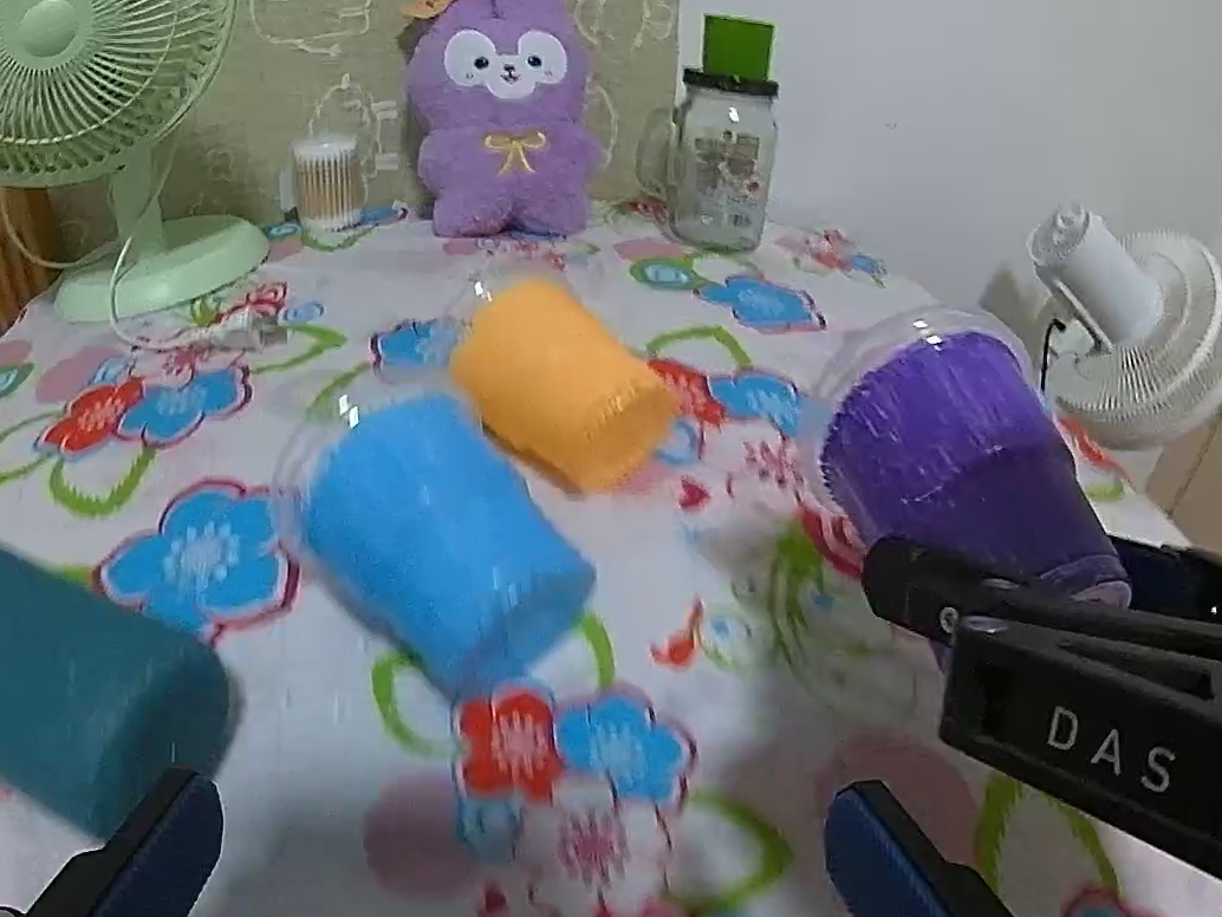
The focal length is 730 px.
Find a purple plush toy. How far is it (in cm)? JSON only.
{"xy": [501, 69], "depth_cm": 44.2}
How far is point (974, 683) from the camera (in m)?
0.091
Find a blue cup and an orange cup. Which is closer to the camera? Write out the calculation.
Blue cup: pixel (423, 527), depth ≈ 19.1 cm
Orange cup: pixel (547, 378), depth ≈ 26.1 cm
Comparison: 19.1 < 26.1
Closer to the camera: blue cup
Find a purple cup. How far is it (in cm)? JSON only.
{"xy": [928, 431], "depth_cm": 14.6}
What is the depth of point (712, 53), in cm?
41.3
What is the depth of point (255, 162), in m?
0.524
